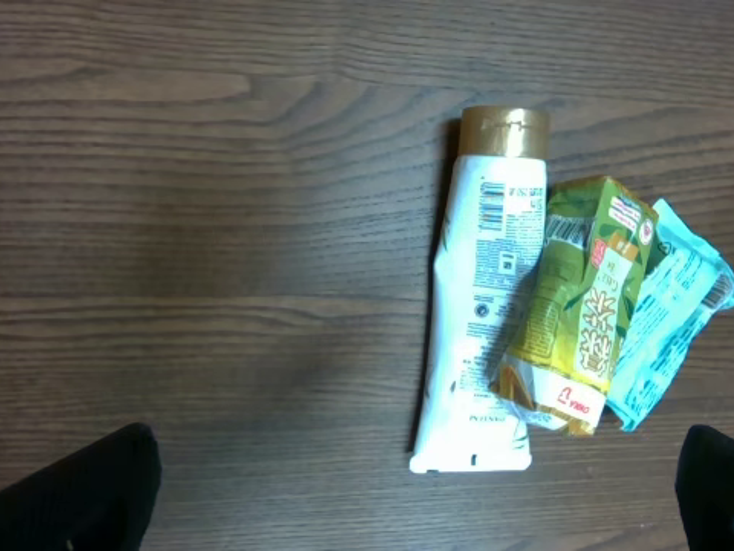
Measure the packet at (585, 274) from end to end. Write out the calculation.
Physical size ≈ 13.2 cm
Edge pixels: (540, 424), (614, 179)
Size in the image = √((614 − 540)² + (424 − 179)²) = 256 px
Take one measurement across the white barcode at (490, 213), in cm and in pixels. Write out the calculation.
Physical size ≈ 2.5 cm
Edge pixels: (490, 230), (492, 183)
Size in the image = √((492 − 490)² + (230 − 183)²) = 47 px
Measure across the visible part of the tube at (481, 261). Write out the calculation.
Physical size ≈ 20.6 cm
Edge pixels: (469, 470), (491, 105)
Size in the image = √((491 − 469)² + (470 − 105)²) = 366 px
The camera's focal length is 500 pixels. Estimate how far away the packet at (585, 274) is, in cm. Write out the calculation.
Distance from the camera = focal length × physical size ÷ size in the image = 500 × 13.2 ÷ 256 = 25.8 cm
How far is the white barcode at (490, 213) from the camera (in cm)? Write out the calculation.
Distance from the camera = focal length × physical size ÷ size in the image = 500 × 2.5 ÷ 47 = 26.6 cm
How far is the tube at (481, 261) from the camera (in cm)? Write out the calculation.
Distance from the camera = focal length × physical size ÷ size in the image = 500 × 20.6 ÷ 366 = 28.1 cm
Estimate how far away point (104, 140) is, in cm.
26.2
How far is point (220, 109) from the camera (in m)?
0.27
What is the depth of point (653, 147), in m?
0.31
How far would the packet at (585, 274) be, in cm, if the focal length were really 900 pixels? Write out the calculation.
Distance from the camera = focal length × physical size ÷ size in the image = 900 × 13.2 ÷ 256 = 46.4 cm
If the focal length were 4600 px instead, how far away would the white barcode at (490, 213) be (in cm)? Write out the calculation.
Distance from the camera = focal length × physical size ÷ size in the image = 4600 × 2.5 ÷ 47 = 244.7 cm
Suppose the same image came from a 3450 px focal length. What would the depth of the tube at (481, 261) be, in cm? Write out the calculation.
Distance from the camera = focal length × physical size ÷ size in the image = 3450 × 20.6 ÷ 366 = 194.2 cm
